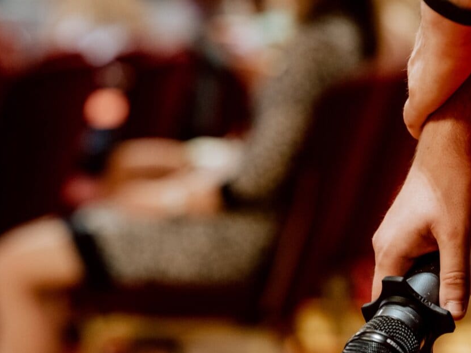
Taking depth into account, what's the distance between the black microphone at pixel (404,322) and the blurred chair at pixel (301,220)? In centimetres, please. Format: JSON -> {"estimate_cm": 143.5}
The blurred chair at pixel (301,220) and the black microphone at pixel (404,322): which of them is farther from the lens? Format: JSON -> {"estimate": "blurred chair"}
